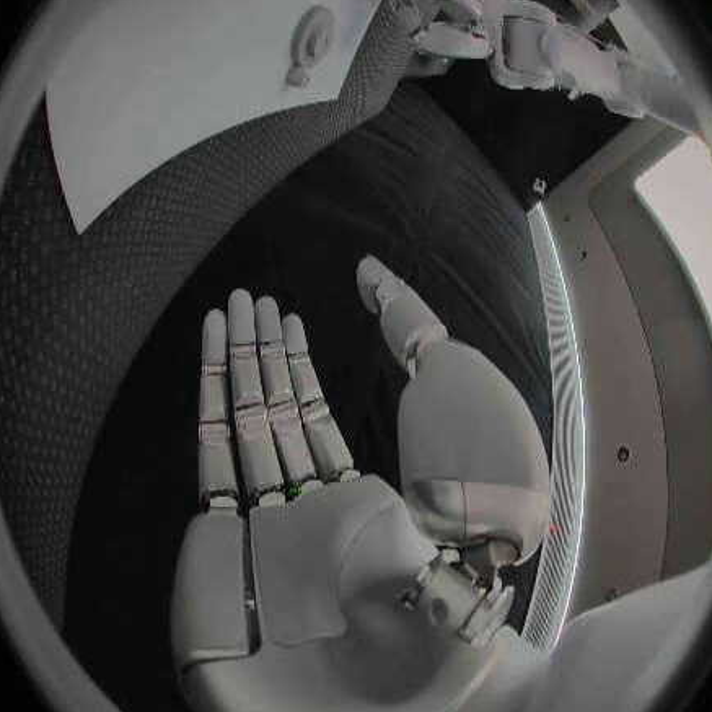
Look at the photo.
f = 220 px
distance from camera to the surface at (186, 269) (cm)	21.0
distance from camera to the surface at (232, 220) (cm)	25.1
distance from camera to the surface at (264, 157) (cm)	23.2
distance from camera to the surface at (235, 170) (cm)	19.6
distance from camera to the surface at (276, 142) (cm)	23.3
